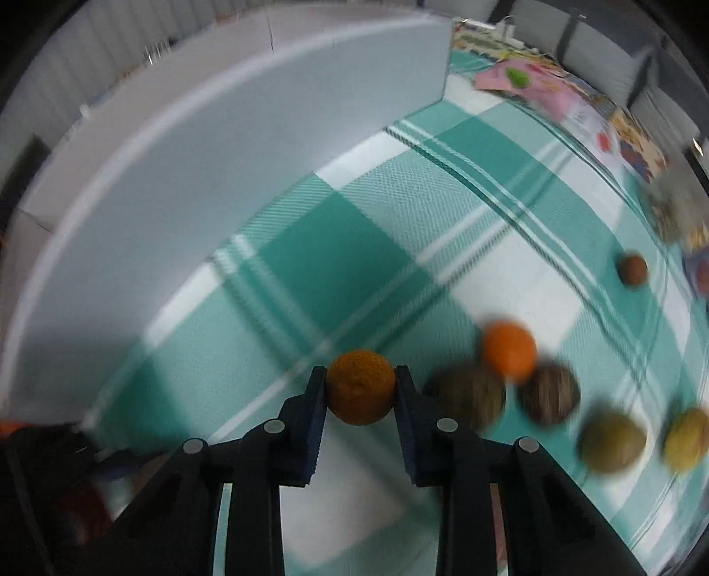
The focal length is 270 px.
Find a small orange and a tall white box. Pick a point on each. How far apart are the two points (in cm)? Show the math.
Small orange: pixel (360, 387), depth ≈ 10.2 cm
Tall white box: pixel (199, 155), depth ≈ 10.8 cm
Offset across the image ≈ 13.7 cm
Depth offset = 10.8 - 10.2 = 0.6 cm
Straight-line distance = √(offset across the image² + depth offset²) = √(13.7² + 0.6²) = 13.7 cm
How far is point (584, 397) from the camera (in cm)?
12.6
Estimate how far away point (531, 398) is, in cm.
11.5
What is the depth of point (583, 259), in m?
0.156
